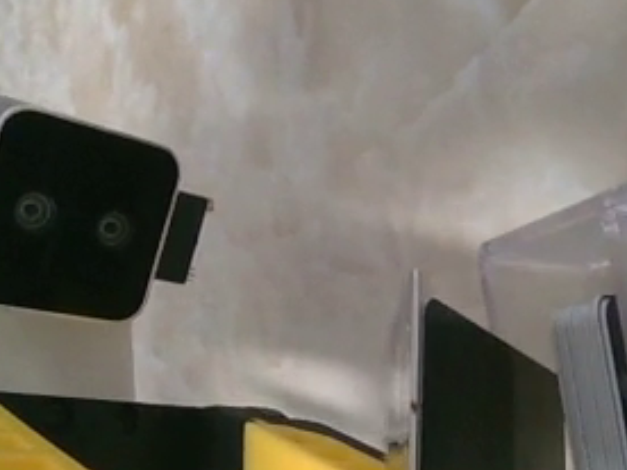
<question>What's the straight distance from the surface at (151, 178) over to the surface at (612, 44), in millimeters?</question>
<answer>102 mm</answer>
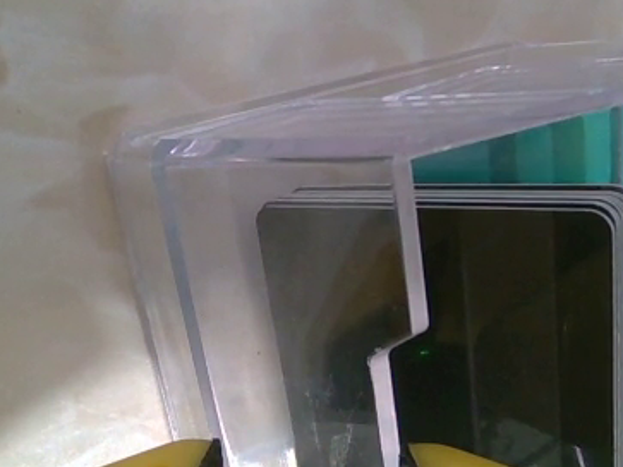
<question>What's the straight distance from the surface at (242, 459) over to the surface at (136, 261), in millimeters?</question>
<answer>43 mm</answer>
